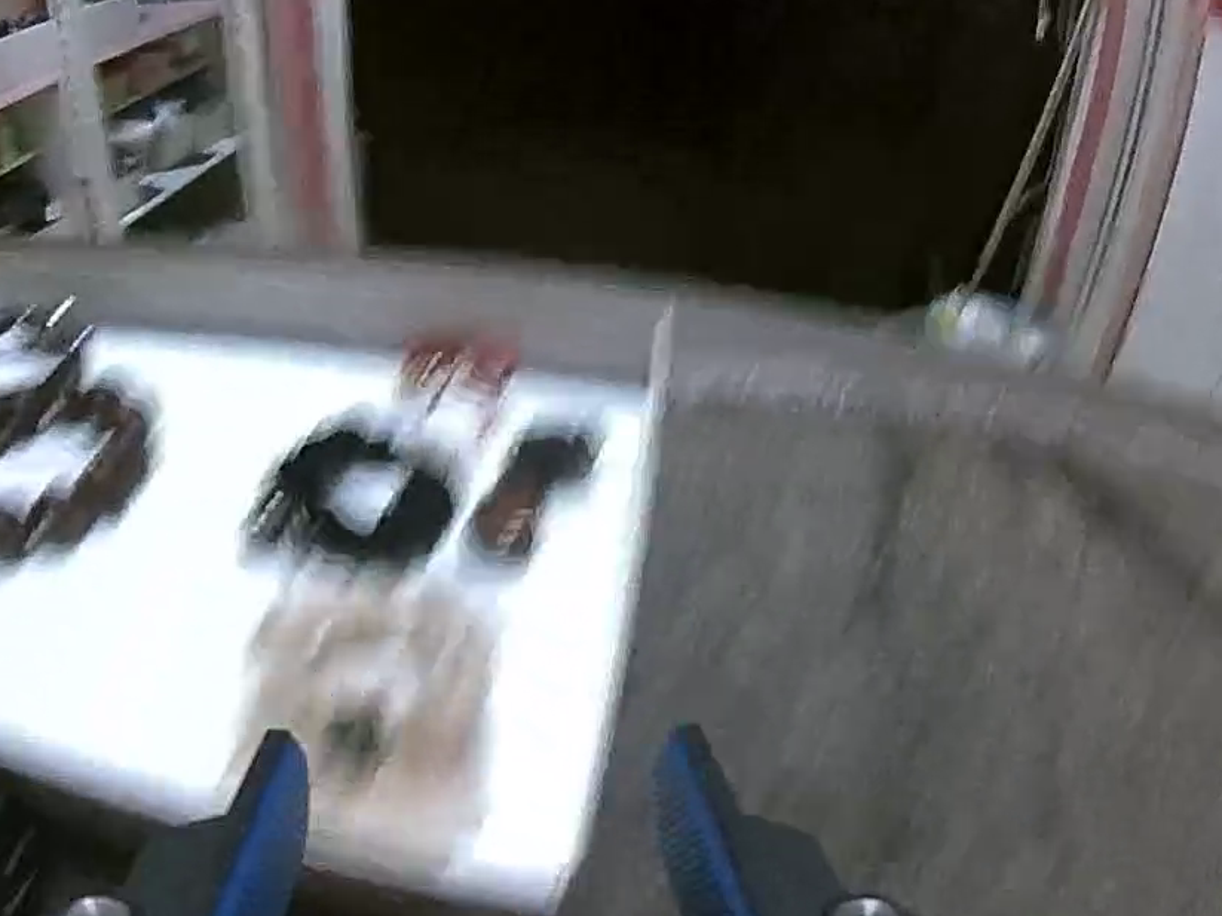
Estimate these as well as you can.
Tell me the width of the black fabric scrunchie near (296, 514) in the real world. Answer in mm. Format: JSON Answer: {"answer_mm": 65}
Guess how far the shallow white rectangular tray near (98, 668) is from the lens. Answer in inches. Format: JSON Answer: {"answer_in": 10.3}
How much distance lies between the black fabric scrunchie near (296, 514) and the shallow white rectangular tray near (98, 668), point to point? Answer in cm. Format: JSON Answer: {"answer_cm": 8.3}
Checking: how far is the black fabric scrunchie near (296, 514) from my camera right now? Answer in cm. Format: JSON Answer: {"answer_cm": 30.1}
